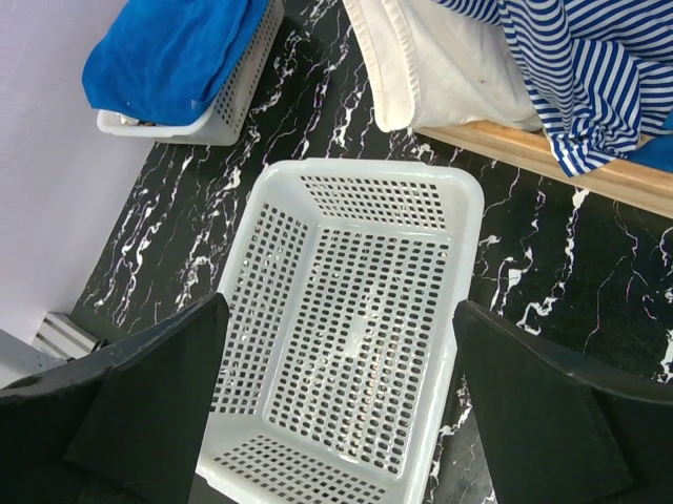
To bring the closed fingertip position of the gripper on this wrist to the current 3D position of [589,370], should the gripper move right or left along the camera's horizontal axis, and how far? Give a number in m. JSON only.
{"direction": "right", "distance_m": 0.053}

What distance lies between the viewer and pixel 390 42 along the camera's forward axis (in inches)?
12.55

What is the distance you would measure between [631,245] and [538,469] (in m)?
0.400

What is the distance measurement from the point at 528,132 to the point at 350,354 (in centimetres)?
30.9

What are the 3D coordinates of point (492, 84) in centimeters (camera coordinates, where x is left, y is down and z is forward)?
(-13.5, -15.3, 36.2)

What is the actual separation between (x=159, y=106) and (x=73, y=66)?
0.674 ft

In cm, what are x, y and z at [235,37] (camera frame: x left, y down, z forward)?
(15.1, -31.3, 58.3)

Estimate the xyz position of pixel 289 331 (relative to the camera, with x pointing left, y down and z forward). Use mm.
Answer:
(65, 95, 525)

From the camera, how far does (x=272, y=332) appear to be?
51.4cm

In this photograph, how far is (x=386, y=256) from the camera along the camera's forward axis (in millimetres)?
500

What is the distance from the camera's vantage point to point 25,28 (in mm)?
622

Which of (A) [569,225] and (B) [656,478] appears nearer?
(B) [656,478]

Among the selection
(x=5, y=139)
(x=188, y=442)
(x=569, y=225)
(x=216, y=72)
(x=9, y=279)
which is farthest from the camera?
(x=9, y=279)

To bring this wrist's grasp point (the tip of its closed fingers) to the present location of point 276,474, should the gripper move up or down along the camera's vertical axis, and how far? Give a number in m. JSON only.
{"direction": "down", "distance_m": 0.195}

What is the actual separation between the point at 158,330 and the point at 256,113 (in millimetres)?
631

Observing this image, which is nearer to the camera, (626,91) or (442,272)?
(626,91)

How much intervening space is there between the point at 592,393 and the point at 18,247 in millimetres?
860

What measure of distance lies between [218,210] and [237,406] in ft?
1.024

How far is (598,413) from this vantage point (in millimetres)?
66

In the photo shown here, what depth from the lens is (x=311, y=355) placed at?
1.653 ft

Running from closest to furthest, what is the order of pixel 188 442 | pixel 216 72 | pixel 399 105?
1. pixel 188 442
2. pixel 399 105
3. pixel 216 72

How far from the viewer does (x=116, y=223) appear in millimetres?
756

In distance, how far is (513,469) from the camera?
0.099m

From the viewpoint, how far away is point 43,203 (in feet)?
2.311

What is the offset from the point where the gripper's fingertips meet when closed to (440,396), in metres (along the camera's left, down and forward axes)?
(-0.083, 0.095, 0.185)

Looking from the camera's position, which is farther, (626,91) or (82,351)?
(82,351)

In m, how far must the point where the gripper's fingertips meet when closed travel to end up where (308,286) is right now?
0.391
